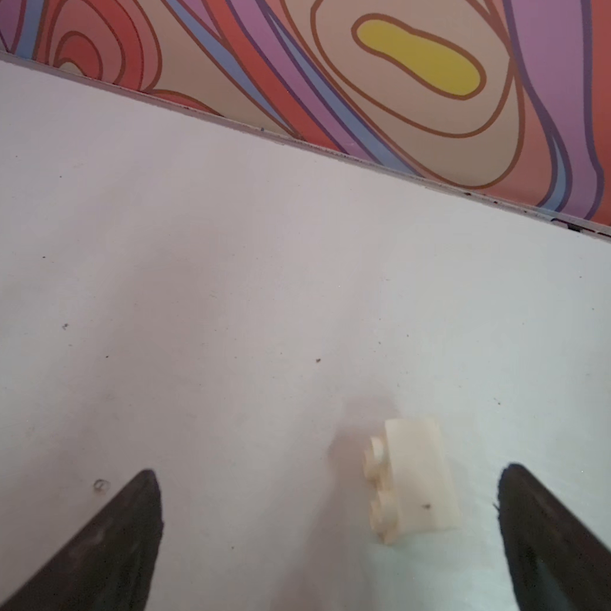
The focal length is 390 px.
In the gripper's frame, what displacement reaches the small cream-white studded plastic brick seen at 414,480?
2.9 cm right, 2.5 cm down, 2.3 cm forward.
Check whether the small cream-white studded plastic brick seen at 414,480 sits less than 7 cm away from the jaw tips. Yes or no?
Yes.
